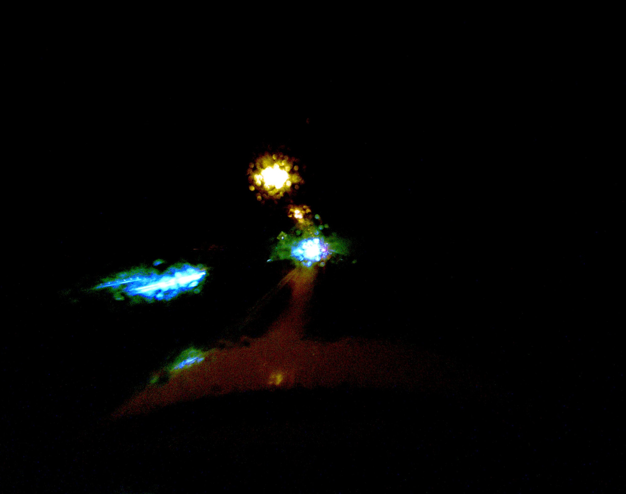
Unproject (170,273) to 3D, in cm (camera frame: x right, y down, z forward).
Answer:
(-347, 66, 554)

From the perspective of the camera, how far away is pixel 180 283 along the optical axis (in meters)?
5.56

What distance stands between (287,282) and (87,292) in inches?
248

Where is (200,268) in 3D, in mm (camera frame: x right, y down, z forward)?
(-2935, 562, 5875)

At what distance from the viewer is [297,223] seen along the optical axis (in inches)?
1440

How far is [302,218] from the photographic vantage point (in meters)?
27.6

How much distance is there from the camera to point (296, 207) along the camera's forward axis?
2105cm

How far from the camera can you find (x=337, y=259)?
26087mm

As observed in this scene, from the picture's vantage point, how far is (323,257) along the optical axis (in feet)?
122

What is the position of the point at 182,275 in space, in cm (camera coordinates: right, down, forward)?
(-325, 71, 565)

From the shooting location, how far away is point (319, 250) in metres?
37.4

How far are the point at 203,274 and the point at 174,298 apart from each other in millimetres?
792

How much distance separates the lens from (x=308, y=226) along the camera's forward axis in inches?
1517

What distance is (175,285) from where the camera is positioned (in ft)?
18.2
